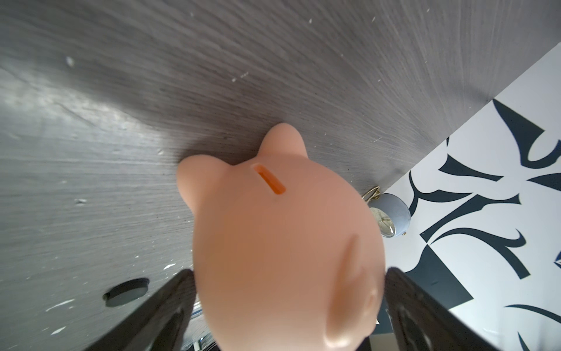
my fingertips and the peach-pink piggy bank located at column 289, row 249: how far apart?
2.9 centimetres
